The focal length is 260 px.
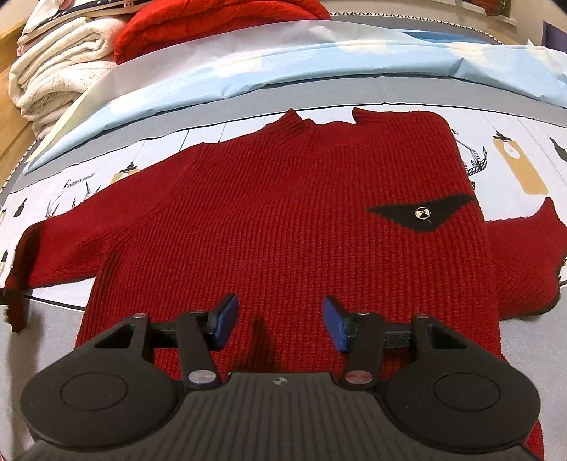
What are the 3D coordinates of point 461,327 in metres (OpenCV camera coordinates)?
(0.109, 0.054, 0.128)

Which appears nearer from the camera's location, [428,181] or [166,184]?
[428,181]

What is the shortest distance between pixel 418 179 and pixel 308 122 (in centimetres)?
17.0

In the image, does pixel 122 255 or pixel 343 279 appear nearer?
pixel 343 279

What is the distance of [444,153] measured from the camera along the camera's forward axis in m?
0.209

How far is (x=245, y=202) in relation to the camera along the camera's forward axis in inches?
9.47

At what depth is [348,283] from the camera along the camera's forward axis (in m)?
0.168

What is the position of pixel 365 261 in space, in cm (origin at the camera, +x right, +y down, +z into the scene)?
(5.7, 1.5, 17.3)

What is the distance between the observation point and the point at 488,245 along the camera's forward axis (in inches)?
5.75

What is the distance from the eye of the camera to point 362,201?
0.665ft

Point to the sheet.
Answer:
(524, 149)

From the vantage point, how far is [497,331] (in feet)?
0.394

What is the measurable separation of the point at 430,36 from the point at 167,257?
2.821ft

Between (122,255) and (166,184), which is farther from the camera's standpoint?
(166,184)

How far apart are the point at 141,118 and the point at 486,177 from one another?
25.72 inches

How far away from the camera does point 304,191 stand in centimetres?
22.7

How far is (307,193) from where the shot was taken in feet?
0.737

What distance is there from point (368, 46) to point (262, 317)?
607 millimetres
